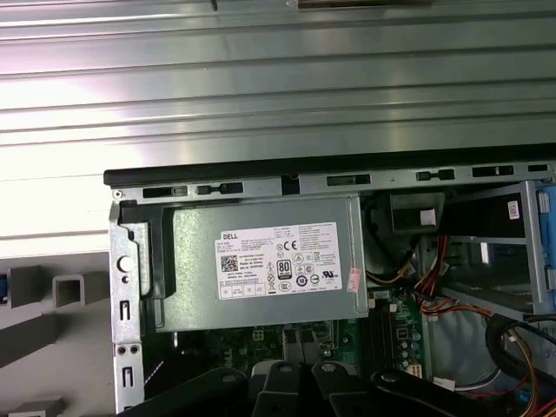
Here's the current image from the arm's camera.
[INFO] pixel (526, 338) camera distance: 14.5 inches
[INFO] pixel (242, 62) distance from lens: 15.1 inches
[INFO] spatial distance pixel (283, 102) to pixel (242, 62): 2.6 inches
